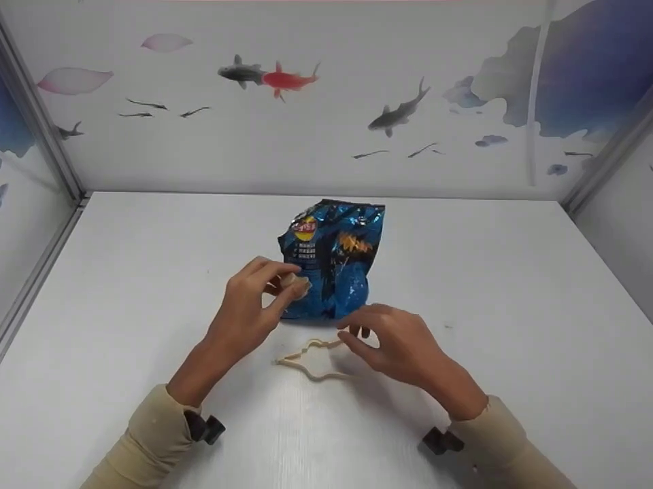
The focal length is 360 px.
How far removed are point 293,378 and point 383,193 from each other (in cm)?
52.0

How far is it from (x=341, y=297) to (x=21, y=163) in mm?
667

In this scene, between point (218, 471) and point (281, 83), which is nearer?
point (218, 471)

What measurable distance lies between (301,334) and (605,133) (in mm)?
777

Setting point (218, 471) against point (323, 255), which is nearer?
point (218, 471)

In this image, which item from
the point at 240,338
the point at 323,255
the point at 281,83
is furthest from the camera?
the point at 281,83

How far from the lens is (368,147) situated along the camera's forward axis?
2.664 feet

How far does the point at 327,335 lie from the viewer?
0.599m

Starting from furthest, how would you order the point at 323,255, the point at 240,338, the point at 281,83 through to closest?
the point at 281,83
the point at 323,255
the point at 240,338

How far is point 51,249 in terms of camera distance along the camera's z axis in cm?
74.6

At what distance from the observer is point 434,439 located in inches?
19.46

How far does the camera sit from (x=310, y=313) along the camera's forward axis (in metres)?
0.598

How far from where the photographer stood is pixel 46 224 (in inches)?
28.44

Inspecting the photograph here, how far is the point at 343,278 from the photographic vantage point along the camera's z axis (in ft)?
1.983

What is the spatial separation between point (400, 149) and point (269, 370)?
550 mm

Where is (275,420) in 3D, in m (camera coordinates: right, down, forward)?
(-0.074, 0.255, 0.519)

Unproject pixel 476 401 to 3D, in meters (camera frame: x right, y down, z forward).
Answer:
(0.177, 0.188, 0.456)

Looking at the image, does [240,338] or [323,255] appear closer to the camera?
[240,338]

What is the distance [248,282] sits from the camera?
443 mm

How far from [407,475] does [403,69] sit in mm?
669

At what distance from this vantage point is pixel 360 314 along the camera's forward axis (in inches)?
20.45

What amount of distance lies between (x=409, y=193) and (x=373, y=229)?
0.360 meters

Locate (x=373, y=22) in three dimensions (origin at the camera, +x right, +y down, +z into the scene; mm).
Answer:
(79, -385, 639)
